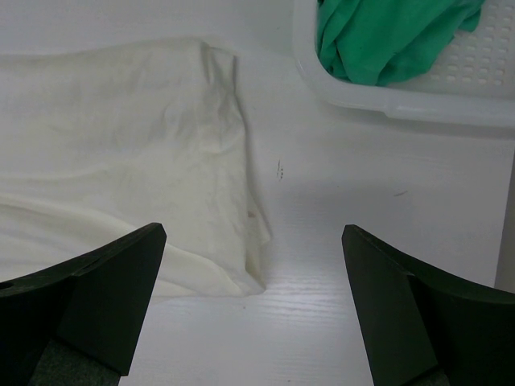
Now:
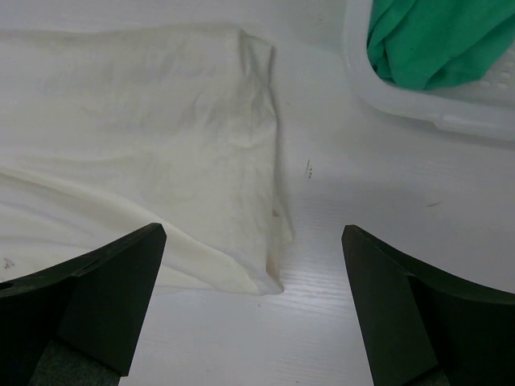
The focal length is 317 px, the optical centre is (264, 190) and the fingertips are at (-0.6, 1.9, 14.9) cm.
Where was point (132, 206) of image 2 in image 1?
[109, 220]
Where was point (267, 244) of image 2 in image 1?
[245, 245]
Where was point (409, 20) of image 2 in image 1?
[355, 22]
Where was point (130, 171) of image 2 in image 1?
[105, 185]
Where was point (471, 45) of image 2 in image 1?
[411, 41]
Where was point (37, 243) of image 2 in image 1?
[14, 264]
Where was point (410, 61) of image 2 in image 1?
[361, 59]
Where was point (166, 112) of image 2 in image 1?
[136, 126]
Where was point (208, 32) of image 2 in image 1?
[171, 46]
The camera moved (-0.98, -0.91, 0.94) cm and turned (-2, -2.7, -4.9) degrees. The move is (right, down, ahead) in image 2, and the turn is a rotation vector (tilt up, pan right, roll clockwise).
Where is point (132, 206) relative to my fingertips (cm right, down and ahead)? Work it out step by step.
Same point in image 1: (109, 220)
Lens distortion: small
With the camera's turn undone = (109, 220) rotated by (2, 2.7, 4.9) degrees = (126, 196)
Parallax in y = 196 − 206 = -10 px
Pixels from centre = 196 − 190 = 6 px
Depth = (focal length × move down − pixels from centre × move ahead) / parallax = (317 × (-0.91) − 6 × 0.94) / (-10) = (-288.47 − 5.64) / (-10) = -294.11 / (-10) = 29.4 cm
Right of the camera ≈ -12.4 cm
Down from the camera ≈ 1.5 cm
From the fingertips = (right, down, depth) − fingertips = (-12.4, 1.5, 29.4) − (-0.6, 1.9, 14.9) = (-11.8, -0.4, 14.5) cm
Between the fingers? no
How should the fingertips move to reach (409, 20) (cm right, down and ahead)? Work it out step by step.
Same point in image 1: (355, 22)
Lens distortion: small
With the camera's turn undone = (355, 22) rotated by (2, 2.7, 4.9) degrees = (388, 14)
Parallax in x = 388 − 409 = -21 px
Pixels from centre = 388 − 264 = 124 px
Depth = (focal length × move right − pixels from centre × move ahead) / parallax = (317 × (-0.98) − 124 × 0.94) / (-21) = (-310.66 − 116.56) / (-21) = -427.22 / (-21) = 20.3 cm
Right of the camera ≈ 9.5 cm
Down from the camera ≈ -11.0 cm
From the fingertips = (right, down, depth) − fingertips = (9.5, -11.0, 20.3) − (-0.6, 1.9, 14.9) = (10.1, -12.9, 5.4) cm
Between the fingers? no
